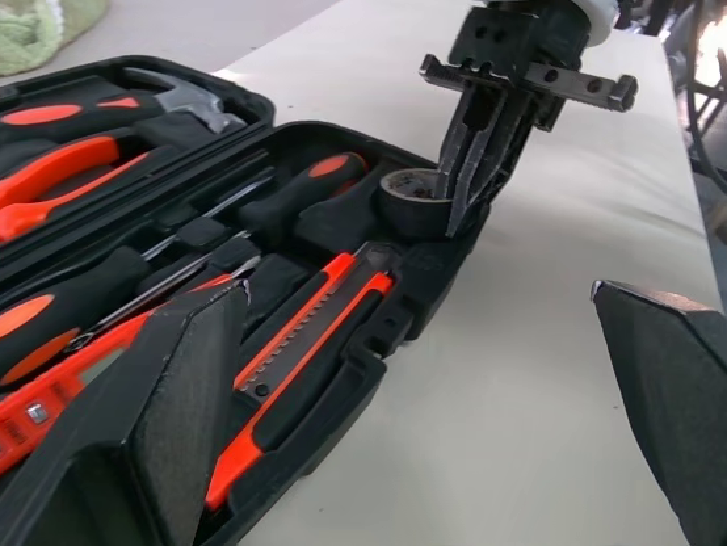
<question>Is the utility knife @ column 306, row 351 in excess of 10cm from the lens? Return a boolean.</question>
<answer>true</answer>
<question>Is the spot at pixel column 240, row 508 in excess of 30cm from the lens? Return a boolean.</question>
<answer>false</answer>
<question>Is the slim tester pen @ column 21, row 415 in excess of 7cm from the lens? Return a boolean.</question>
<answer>true</answer>
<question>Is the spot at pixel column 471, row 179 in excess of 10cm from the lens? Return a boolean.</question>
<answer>true</answer>
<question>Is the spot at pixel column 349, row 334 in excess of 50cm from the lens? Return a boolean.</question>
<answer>false</answer>
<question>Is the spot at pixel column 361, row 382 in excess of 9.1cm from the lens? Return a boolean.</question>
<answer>true</answer>
